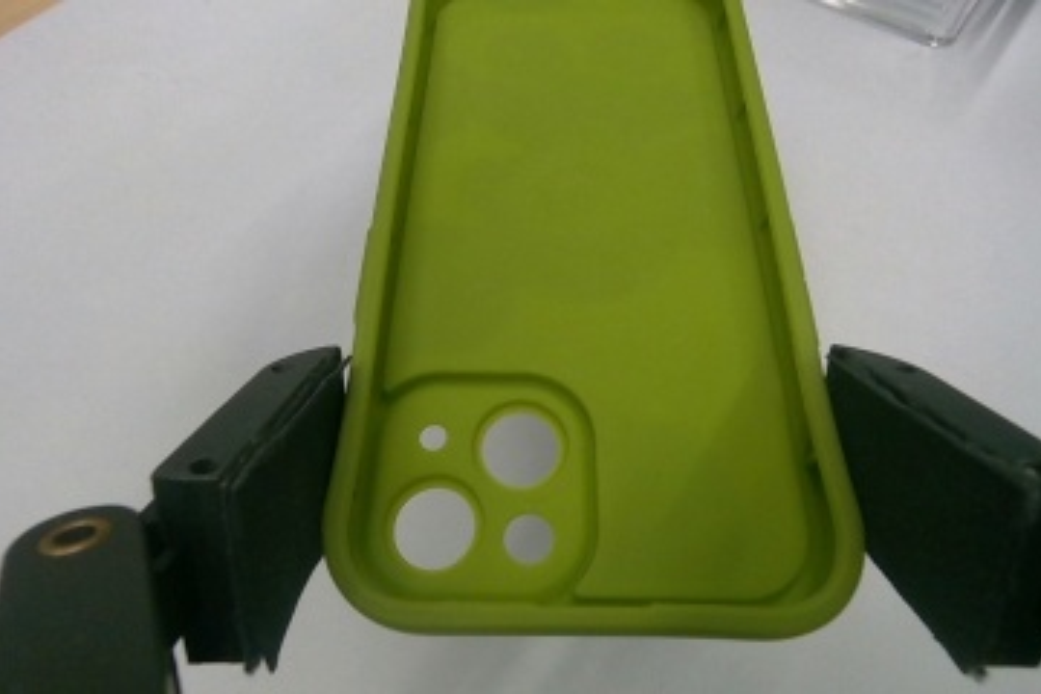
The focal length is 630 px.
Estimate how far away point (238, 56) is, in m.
0.296
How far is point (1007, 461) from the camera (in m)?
0.060
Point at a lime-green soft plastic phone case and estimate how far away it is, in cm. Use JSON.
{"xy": [585, 316], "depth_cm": 10.0}
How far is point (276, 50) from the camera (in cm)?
29.6
